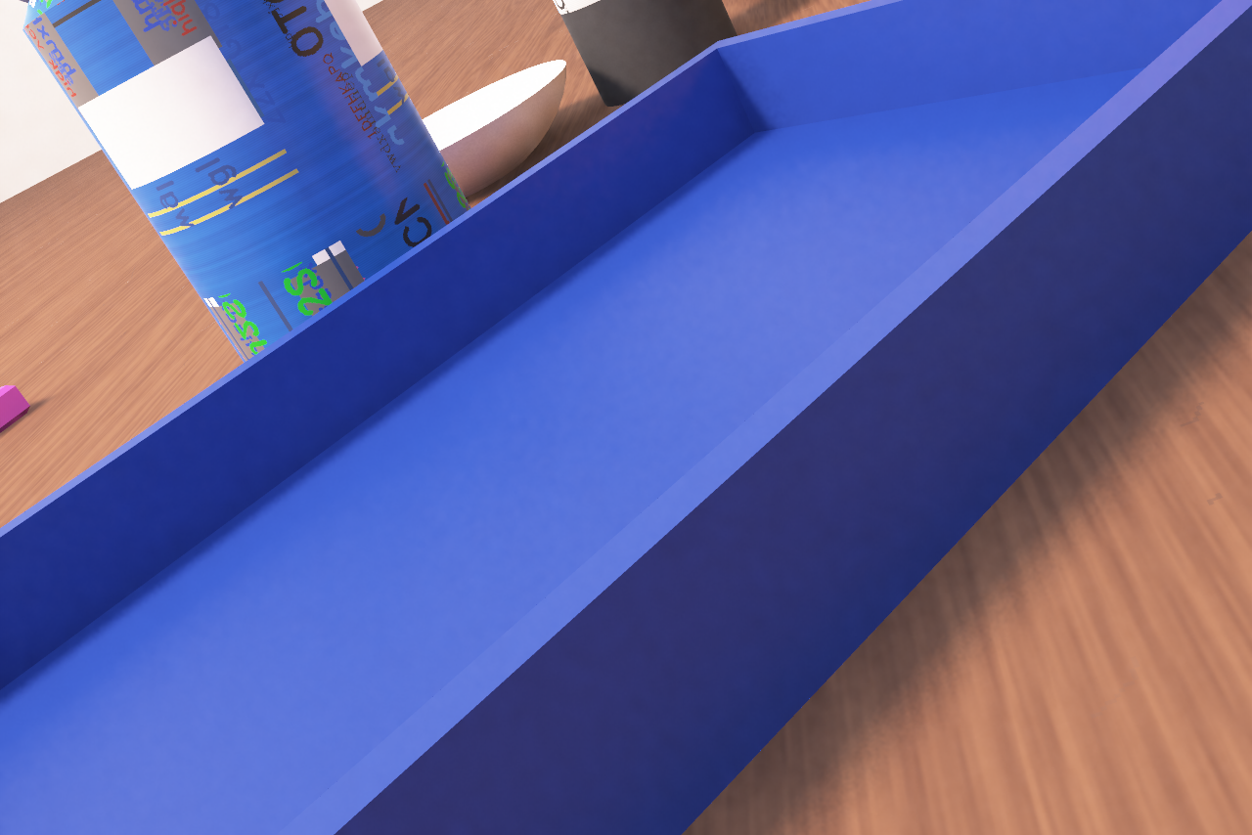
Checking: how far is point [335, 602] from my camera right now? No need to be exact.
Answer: The camera is 22 cm from point [335, 602].
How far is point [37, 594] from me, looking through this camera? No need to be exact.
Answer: It's 27 cm away.
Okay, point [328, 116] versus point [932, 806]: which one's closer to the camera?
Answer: Point [932, 806] is nearer the lens.
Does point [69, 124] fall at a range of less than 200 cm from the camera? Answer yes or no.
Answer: No.
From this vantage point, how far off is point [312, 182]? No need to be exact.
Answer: Point [312, 182] sits about 33 cm away.
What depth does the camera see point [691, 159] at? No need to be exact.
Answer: It's roughly 35 cm from the lens.
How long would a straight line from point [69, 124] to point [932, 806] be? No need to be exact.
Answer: About 335 cm apart.
